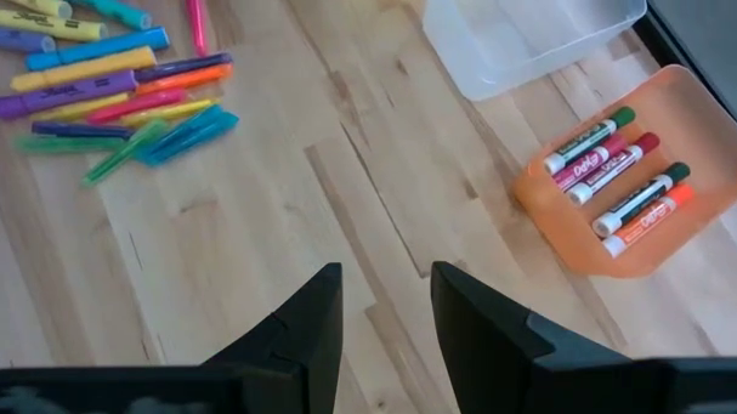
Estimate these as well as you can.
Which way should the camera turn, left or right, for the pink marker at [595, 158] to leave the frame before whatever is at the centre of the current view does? left
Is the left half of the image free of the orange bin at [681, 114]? yes
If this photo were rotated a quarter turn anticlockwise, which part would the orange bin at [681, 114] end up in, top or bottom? top
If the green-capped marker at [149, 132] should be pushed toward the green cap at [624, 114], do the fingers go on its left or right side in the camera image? left
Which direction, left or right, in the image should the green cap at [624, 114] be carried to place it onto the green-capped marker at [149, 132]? left
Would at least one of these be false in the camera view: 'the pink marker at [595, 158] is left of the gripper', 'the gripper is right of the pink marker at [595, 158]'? yes
